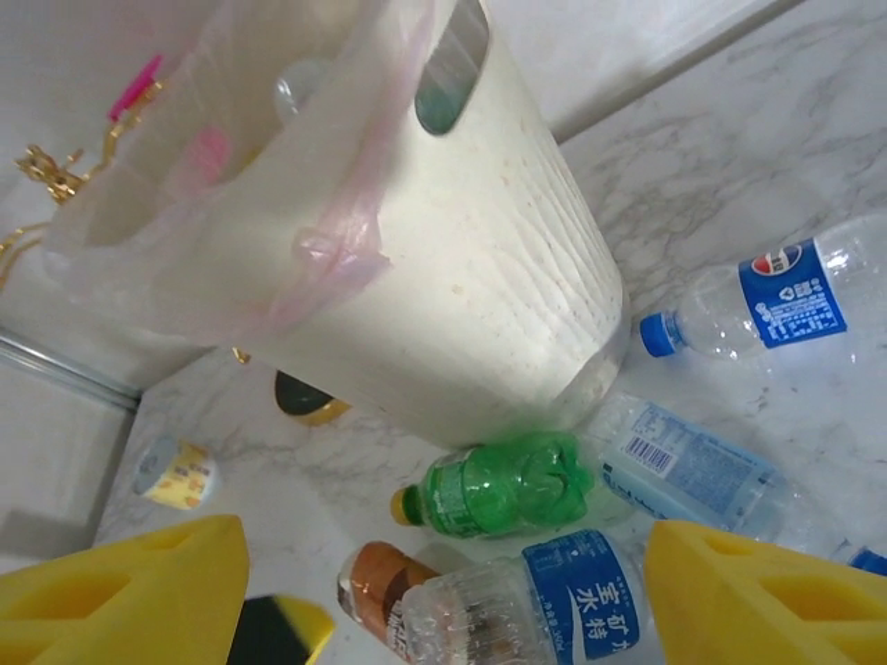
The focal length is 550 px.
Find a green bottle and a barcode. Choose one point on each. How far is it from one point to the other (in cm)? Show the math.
Green bottle: pixel (524, 484), depth ≈ 34.5 cm
Barcode: pixel (652, 456), depth ≈ 30.3 cm
Difference across the image ≈ 7.0 cm
Depth difference = 34.5 - 30.3 = 4.2 cm
Straight-line distance = sqrt(difference across the image^2 + depth difference^2) = sqrt(7.0^2 + 4.2^2) = 8.2 cm
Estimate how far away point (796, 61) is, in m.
0.456
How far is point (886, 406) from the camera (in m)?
0.300
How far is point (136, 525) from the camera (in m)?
0.711
